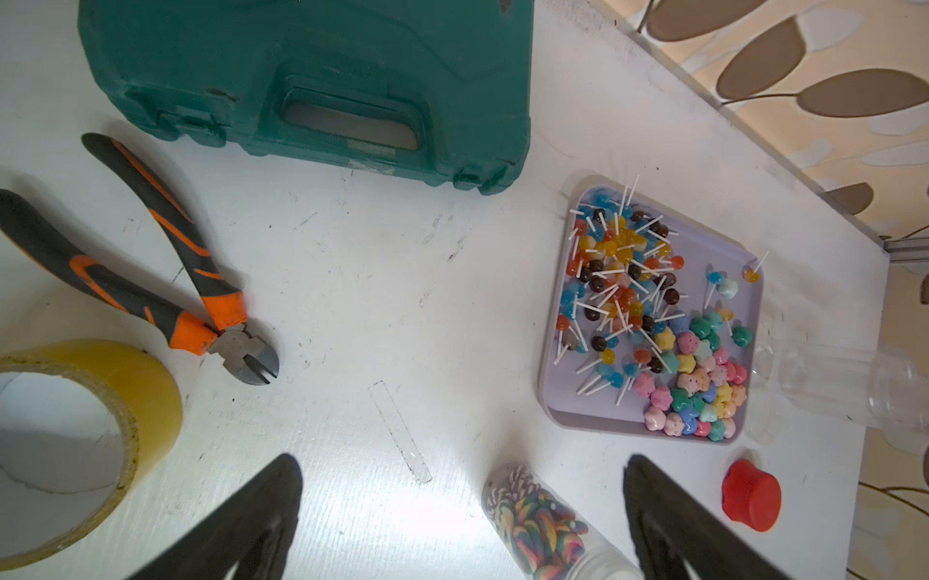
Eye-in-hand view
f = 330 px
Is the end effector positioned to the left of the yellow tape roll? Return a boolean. False
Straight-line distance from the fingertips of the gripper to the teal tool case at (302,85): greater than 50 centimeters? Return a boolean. False
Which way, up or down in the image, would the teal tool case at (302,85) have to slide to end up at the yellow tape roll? down
